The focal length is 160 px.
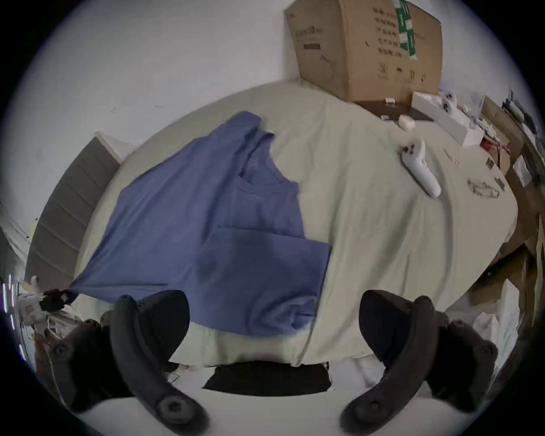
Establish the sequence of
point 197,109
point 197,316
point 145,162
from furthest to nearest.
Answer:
1. point 197,109
2. point 145,162
3. point 197,316

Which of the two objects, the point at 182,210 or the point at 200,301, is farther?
the point at 182,210

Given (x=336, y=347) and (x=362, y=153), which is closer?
(x=336, y=347)

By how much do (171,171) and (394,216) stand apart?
1.765 ft

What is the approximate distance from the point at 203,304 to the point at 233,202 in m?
0.167

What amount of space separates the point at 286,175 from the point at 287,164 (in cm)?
3.2

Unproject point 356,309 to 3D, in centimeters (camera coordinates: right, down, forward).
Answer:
(9.4, 10.2, 14.7)

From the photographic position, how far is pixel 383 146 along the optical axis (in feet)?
0.882

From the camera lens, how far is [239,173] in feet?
0.997

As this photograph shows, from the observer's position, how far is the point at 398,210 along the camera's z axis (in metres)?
0.193

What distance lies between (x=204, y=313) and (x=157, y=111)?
3.997ft

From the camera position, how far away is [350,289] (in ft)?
0.528

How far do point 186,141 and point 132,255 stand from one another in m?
0.436

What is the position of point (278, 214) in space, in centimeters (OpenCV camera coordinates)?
(0.8, -0.5, 23.5)

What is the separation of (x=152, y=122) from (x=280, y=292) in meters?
1.289

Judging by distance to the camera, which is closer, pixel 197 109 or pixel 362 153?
pixel 362 153

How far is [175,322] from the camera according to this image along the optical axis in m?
0.064

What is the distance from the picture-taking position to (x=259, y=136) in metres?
0.362

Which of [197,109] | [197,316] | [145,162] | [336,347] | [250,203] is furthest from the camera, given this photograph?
[197,109]

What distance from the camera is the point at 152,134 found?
861mm

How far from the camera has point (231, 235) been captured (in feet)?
0.747

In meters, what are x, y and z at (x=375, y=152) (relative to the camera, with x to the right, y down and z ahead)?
(0.206, -0.131, 0.263)

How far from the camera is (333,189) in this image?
239 mm
